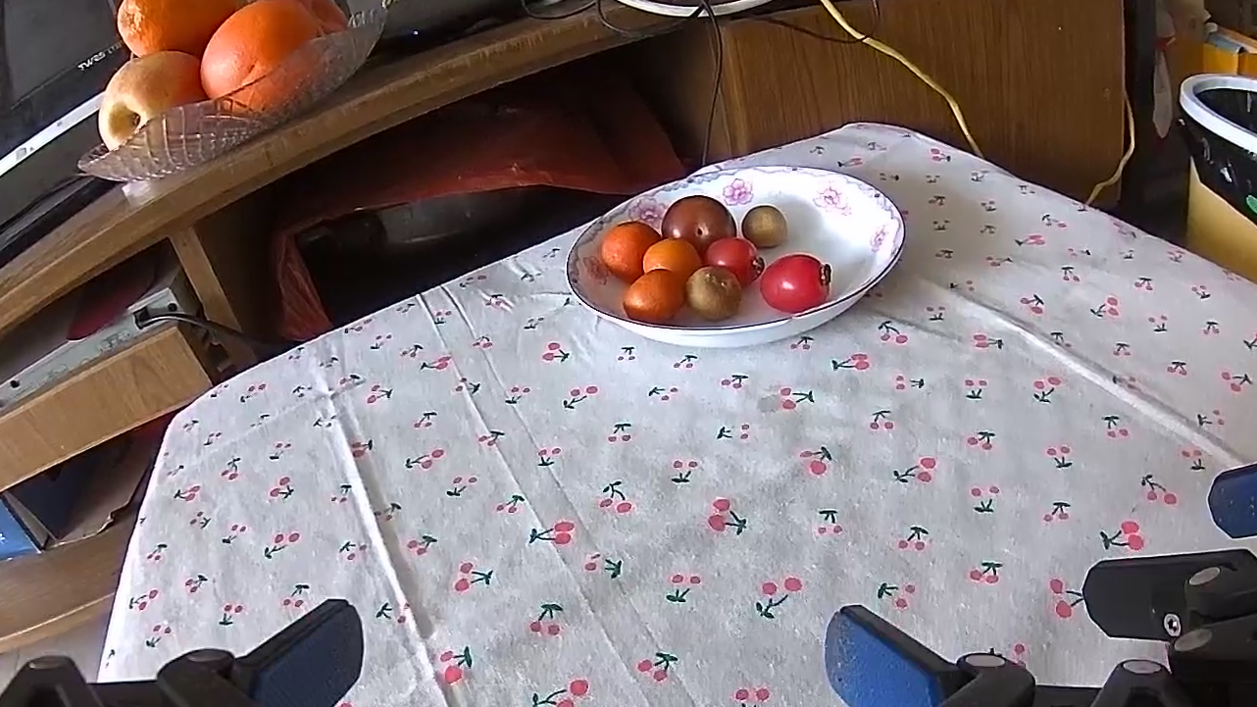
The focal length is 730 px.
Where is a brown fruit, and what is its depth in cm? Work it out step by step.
Location: (699, 218)
Opposite edges: (669, 208), (727, 236)
Apparent size = sqrt((727 - 669)^2 + (236 - 208)^2) = 64 px
Actual size: about 3.5 cm
Depth = focal length * actual size / apparent size = 730 * 3.5 / 64 = 39.9 cm
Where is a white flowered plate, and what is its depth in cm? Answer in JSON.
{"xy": [841, 222], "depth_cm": 38.2}
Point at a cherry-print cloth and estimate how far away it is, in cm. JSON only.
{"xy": [596, 545], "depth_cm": 27.0}
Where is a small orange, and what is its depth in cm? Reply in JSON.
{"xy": [624, 244], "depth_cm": 37.5}
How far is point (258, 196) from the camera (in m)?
0.514
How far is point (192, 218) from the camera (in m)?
0.416
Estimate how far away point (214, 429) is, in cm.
39.4
